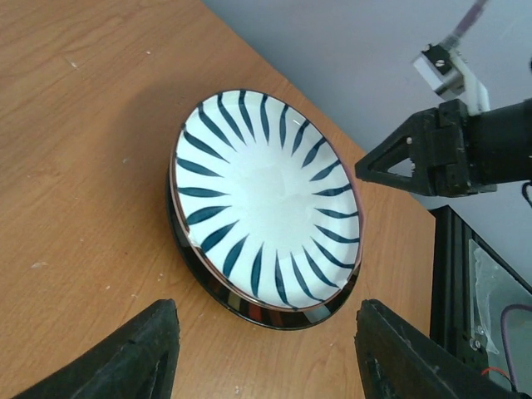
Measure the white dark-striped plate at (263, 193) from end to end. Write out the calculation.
Actual size ≈ 19.7 cm
Edge pixels: (204, 101), (325, 302)
Size in pixels = √((325 − 204)² + (302 − 101)²) = 235 px
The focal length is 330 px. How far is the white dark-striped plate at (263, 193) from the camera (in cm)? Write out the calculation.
Distance = focal length × actual size ÷ size in pixels = 330 × 19.7 ÷ 235 = 27.7 cm
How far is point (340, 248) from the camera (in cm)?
31.3
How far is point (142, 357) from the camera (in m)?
0.071
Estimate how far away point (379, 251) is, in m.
0.417
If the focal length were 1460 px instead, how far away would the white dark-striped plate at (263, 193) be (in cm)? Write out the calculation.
Distance = focal length × actual size ÷ size in pixels = 1460 × 19.7 ÷ 235 = 122.4 cm
